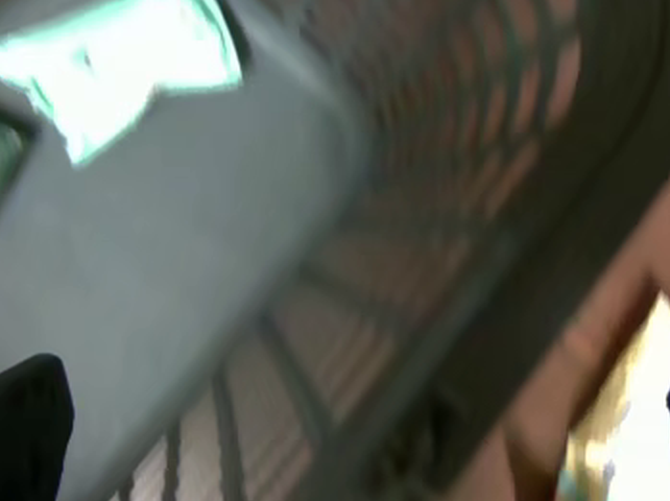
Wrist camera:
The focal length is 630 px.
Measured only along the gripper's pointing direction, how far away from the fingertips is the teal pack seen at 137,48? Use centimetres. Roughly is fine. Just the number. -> 27
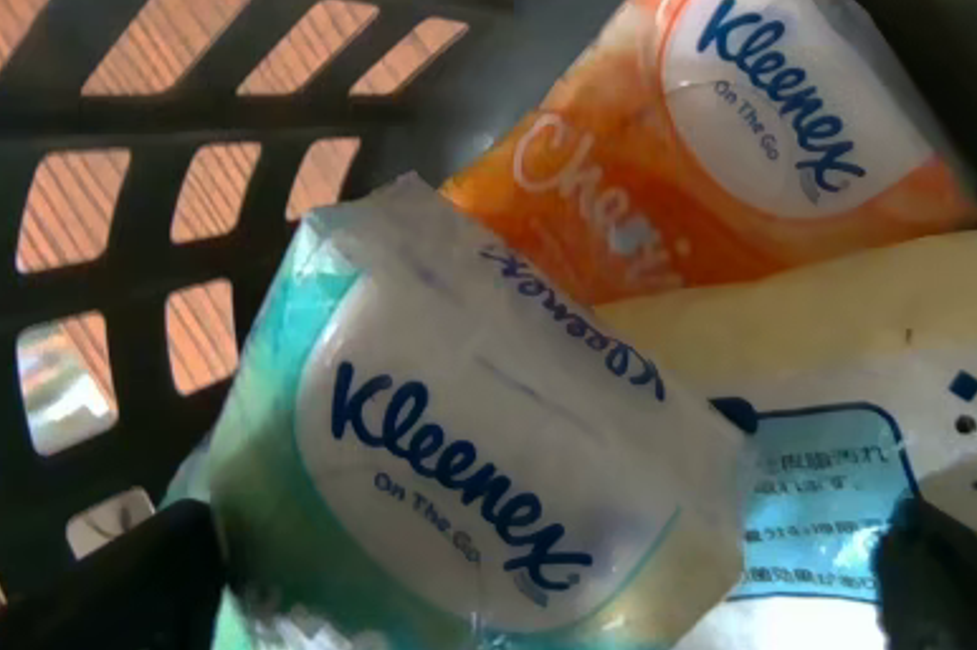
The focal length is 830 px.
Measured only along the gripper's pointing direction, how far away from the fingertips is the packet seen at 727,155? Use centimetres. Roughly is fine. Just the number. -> 3
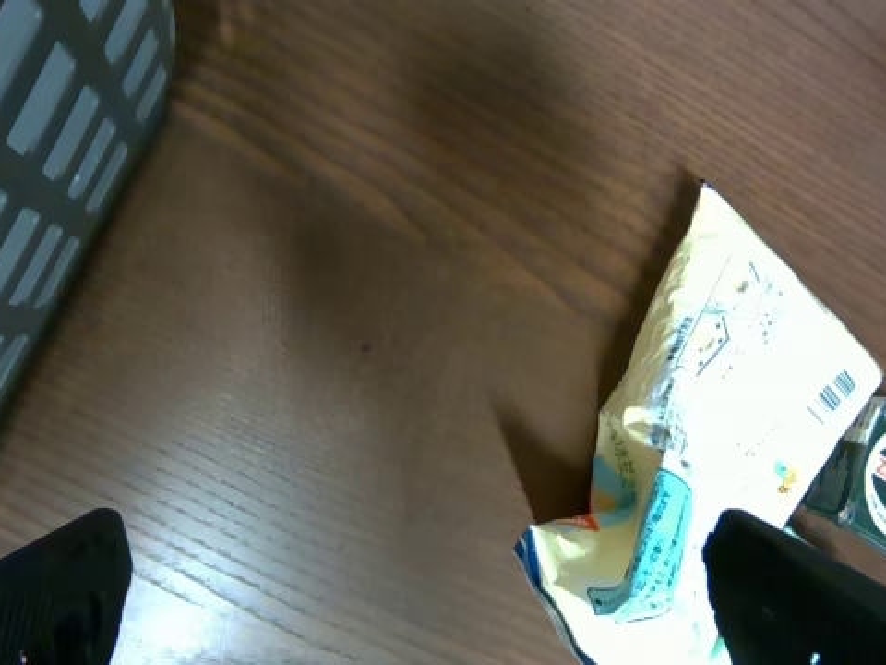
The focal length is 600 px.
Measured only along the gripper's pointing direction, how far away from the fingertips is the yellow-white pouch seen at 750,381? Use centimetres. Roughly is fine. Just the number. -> 14
